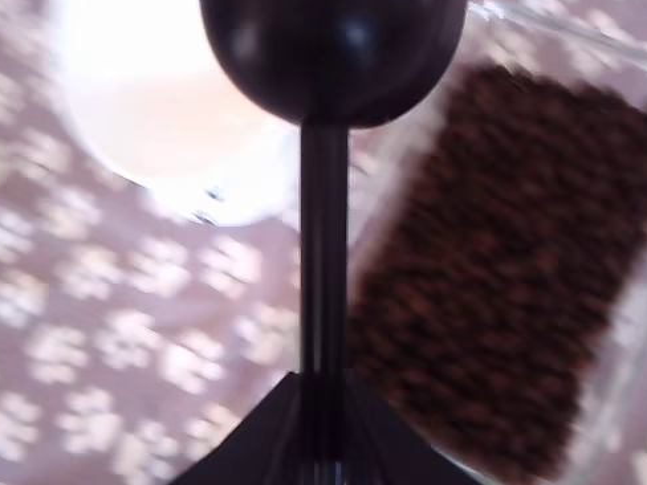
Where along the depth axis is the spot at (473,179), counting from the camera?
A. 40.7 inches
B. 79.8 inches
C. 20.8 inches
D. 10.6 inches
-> D
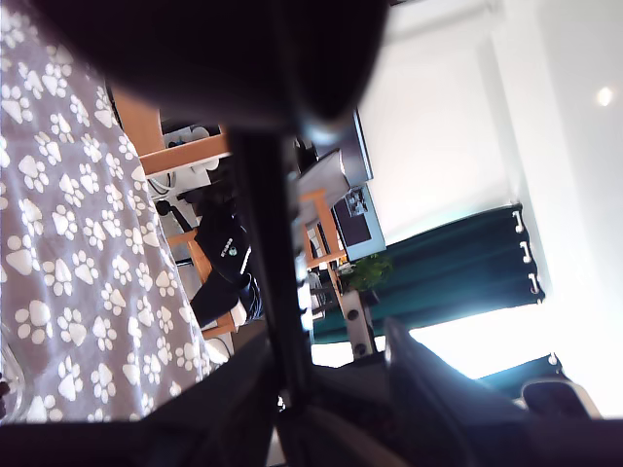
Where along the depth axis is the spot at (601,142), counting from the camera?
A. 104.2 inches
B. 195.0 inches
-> A
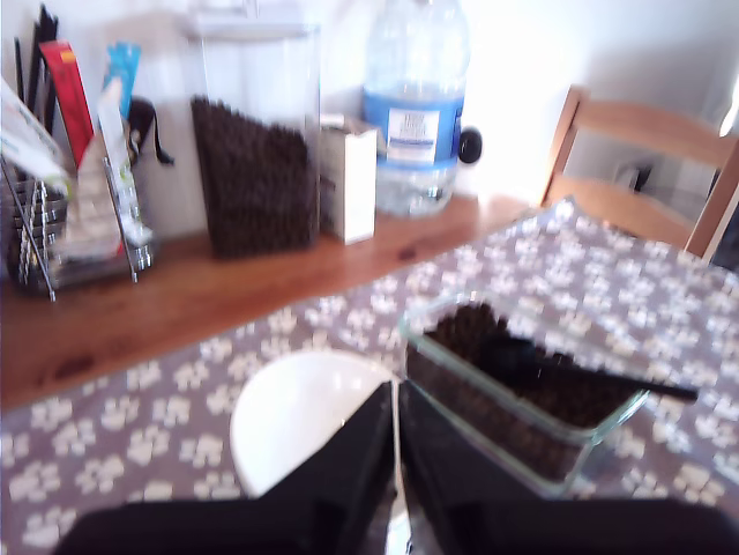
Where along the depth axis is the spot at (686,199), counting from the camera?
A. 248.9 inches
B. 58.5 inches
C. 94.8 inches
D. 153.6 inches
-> B
